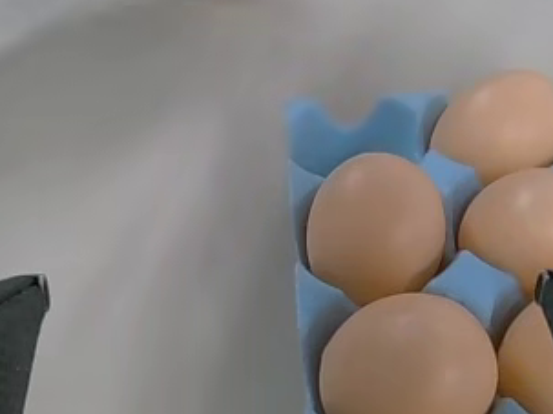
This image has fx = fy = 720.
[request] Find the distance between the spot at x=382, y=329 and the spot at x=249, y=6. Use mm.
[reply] 239mm
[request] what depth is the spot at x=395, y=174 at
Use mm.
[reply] 207mm
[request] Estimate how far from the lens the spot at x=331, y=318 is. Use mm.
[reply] 182mm
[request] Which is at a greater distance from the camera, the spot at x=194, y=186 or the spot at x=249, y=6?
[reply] the spot at x=249, y=6
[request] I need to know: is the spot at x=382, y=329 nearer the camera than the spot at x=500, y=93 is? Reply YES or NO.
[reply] YES
